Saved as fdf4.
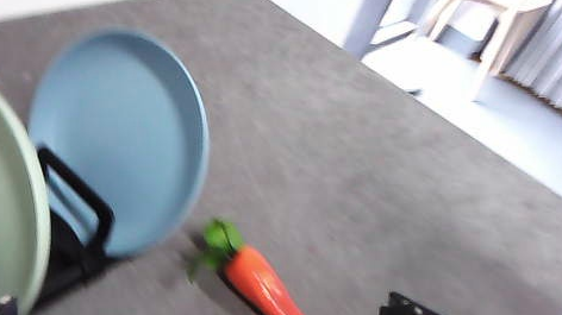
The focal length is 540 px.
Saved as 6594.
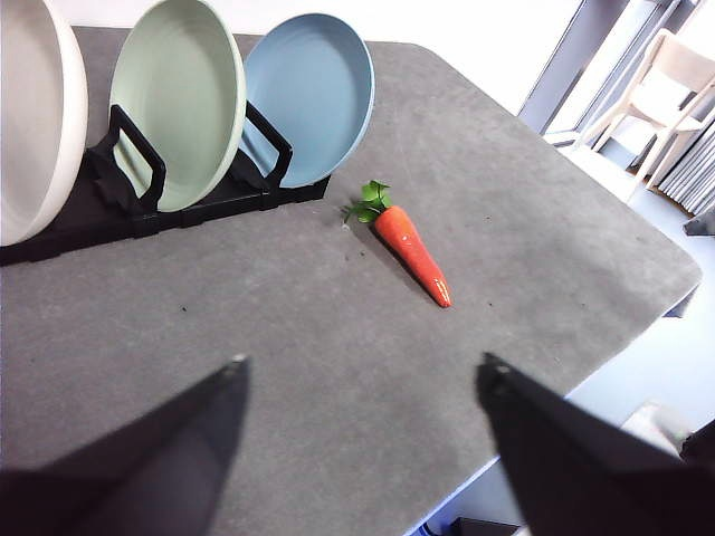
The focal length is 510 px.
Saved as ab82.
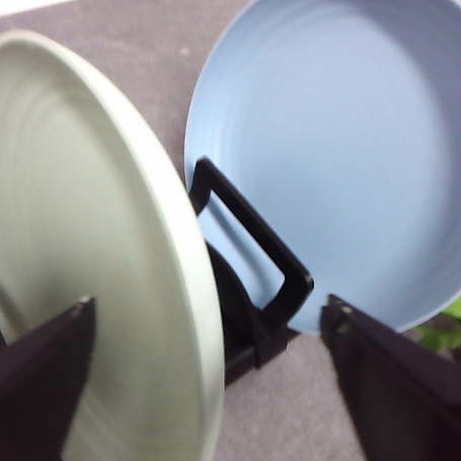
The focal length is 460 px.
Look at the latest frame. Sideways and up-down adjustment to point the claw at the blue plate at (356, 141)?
85 mm right and 20 mm up
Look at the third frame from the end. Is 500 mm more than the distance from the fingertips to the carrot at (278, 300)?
yes
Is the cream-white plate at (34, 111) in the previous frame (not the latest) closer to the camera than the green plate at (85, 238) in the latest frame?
no
